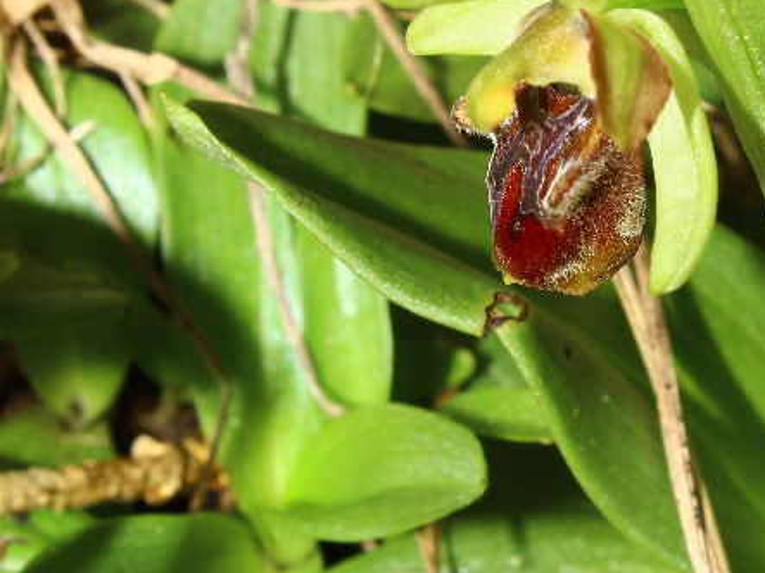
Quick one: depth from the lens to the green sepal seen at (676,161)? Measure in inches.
4.0 inches.

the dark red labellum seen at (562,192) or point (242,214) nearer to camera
The dark red labellum seen at (562,192).

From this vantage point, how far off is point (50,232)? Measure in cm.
13.8 centimetres.

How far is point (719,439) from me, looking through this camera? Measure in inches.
4.8 inches.

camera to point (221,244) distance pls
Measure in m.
0.133 metres.

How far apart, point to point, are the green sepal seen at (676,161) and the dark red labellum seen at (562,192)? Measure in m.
0.006 metres.

